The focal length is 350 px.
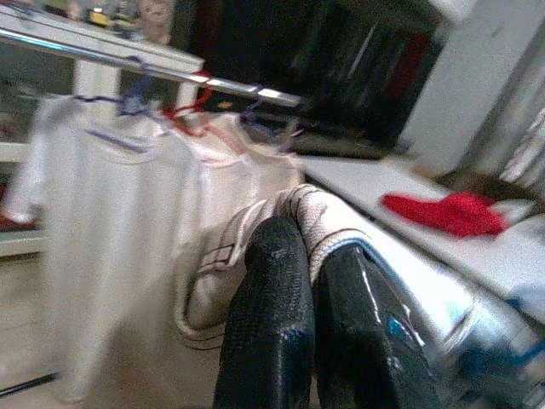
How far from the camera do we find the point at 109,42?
1099 millimetres

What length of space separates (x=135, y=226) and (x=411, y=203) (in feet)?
2.359

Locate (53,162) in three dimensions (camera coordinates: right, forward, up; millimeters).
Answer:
(-461, 715, 88)

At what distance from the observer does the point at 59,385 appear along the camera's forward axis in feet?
3.159

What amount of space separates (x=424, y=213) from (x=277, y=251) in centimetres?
97.0

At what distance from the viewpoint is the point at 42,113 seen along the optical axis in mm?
694

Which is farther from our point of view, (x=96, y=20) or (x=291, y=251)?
(x=96, y=20)

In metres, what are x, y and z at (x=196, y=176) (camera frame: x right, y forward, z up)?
(-0.160, 0.697, 0.056)

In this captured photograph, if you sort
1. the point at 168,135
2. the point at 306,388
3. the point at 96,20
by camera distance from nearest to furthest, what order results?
the point at 306,388 < the point at 168,135 < the point at 96,20

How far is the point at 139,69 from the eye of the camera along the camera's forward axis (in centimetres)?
63.1

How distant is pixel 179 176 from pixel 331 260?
66.6 centimetres

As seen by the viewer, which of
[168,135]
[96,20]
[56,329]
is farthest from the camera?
[96,20]

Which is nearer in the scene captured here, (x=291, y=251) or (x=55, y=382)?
(x=291, y=251)

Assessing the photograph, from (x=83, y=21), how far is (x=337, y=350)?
4.733 ft

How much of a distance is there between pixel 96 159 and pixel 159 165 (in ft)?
0.429

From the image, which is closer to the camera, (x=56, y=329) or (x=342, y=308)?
(x=342, y=308)

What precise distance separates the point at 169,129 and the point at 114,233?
0.270m

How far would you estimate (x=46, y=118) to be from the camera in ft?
2.234

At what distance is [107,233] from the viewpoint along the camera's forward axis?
0.765 metres

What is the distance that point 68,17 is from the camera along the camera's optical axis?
1134 millimetres

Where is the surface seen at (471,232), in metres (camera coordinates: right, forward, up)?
(0.555, 0.987, -0.078)

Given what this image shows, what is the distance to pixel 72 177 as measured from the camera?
724 millimetres

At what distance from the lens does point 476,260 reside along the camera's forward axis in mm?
886
